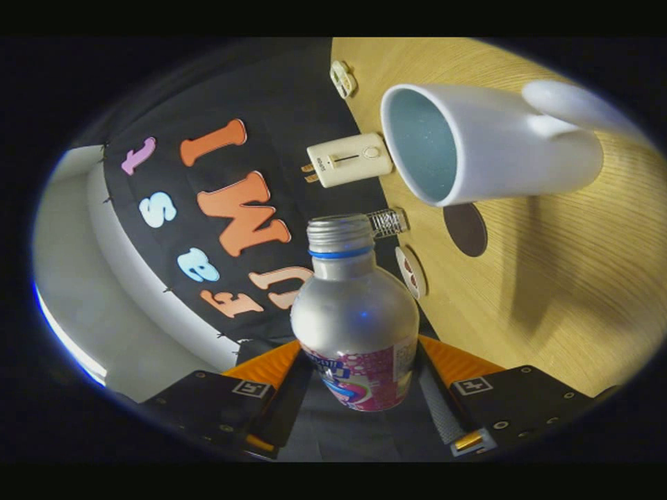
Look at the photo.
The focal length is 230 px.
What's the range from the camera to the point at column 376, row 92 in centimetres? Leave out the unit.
29.4
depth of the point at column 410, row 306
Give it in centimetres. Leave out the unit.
10.0
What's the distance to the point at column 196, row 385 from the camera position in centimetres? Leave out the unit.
6.6
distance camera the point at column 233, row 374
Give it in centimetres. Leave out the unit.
8.9
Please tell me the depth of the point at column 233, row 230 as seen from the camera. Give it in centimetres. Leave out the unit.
84.7
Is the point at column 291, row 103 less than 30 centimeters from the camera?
no
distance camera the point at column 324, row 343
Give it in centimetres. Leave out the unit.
9.4
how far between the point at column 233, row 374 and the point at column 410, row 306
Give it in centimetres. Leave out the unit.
9.7
